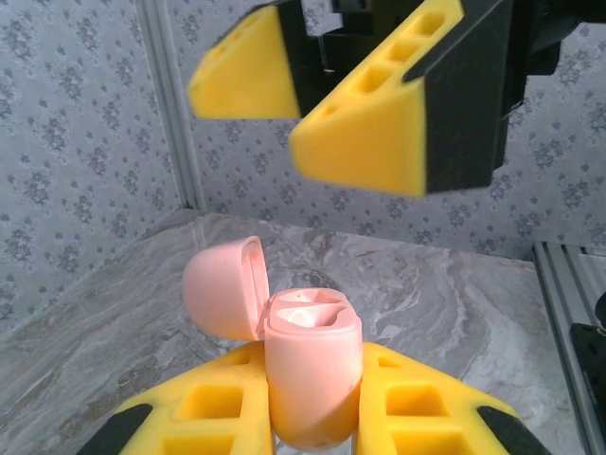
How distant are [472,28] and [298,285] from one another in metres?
0.528

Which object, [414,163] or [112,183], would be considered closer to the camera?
[414,163]

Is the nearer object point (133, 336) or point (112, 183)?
point (133, 336)

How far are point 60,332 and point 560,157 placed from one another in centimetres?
81.3

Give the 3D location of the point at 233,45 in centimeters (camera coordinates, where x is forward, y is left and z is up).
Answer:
(17.5, 3.2, 8.6)

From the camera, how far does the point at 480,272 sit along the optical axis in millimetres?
604

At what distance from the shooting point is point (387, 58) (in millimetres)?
97

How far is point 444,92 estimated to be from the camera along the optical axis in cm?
9.0

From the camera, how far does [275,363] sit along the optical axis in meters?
0.071

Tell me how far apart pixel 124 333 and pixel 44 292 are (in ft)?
0.599

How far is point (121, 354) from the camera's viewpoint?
1.588ft

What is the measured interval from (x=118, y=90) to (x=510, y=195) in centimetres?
73.1

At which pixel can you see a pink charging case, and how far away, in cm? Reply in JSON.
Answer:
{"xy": [312, 379], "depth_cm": 6.9}

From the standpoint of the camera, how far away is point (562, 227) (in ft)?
2.126

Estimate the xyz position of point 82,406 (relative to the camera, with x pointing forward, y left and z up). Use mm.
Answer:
(420, 250, -204)

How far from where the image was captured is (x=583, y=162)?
23.30 inches

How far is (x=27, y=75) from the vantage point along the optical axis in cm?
52.0

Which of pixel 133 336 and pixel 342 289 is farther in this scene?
pixel 342 289
